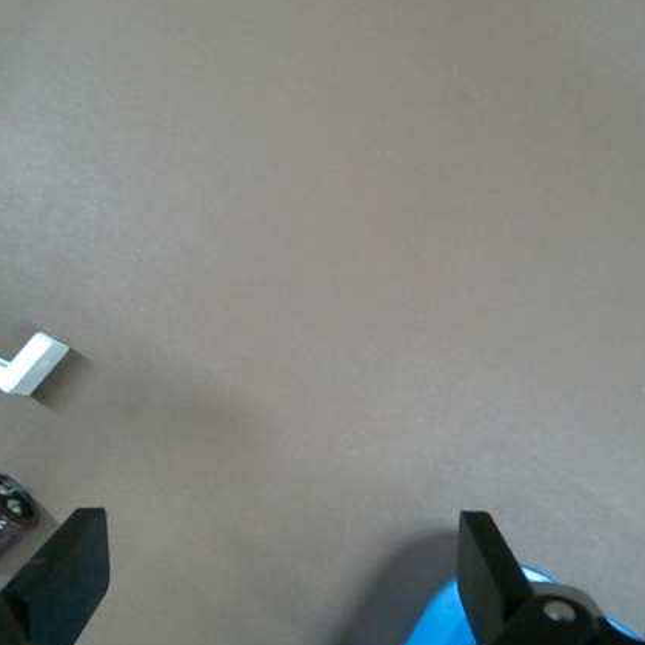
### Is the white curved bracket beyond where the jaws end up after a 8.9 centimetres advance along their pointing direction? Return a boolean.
False

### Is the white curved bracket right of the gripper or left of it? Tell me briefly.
My answer: left.

